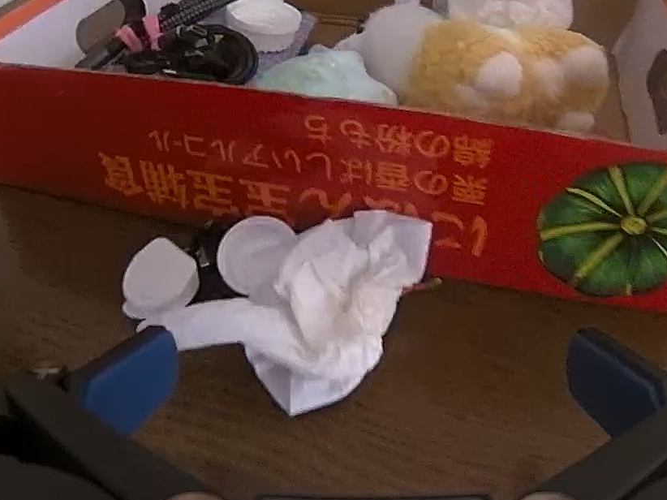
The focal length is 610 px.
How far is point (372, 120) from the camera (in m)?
0.183
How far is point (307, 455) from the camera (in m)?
0.164
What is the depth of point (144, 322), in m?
0.195
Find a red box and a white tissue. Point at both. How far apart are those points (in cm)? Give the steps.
Red box: pixel (632, 213), depth ≈ 18.0 cm
White tissue: pixel (312, 345), depth ≈ 17.3 cm
Gap in the image plane ≈ 10.7 cm
Depth gap = 18.0 - 17.3 = 0.7 cm
Straight-line distance = sqrt(gap in the image plane^2 + depth gap^2) = sqrt(10.7^2 + 0.7^2) = 10.7 cm
